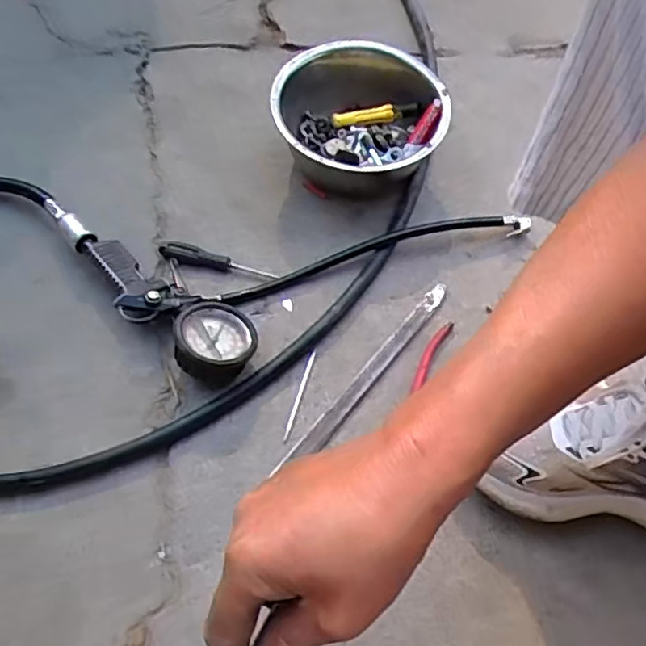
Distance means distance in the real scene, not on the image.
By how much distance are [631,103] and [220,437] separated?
0.401m

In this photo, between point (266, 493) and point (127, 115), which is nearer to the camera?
point (266, 493)

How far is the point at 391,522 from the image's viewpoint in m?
0.241

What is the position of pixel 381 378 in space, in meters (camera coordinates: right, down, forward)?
(0.055, 0.052, 0.571)

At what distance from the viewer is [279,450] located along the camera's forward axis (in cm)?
53.5

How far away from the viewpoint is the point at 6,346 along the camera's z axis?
569 mm

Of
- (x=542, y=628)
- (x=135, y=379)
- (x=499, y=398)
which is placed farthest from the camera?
(x=135, y=379)

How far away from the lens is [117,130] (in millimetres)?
691

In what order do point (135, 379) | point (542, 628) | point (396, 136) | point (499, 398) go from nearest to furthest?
point (499, 398) → point (542, 628) → point (135, 379) → point (396, 136)

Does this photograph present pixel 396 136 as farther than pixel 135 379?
Yes

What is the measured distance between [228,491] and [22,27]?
0.610 metres

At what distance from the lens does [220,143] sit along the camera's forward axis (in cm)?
68.5

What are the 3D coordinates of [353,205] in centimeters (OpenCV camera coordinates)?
(3.3, -12.8, 66.3)

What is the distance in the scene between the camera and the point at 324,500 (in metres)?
0.253

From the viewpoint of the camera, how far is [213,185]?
26.01 inches

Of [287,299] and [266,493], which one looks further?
[287,299]

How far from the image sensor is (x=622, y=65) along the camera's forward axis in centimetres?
37.1

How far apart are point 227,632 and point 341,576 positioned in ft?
0.195

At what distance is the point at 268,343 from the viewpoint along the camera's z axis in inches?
23.04

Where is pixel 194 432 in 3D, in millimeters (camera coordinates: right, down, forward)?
(-113, 96, 538)

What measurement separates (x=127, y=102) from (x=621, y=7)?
1.777ft

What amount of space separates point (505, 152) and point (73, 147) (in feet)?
1.597

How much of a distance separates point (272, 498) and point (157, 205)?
459 millimetres
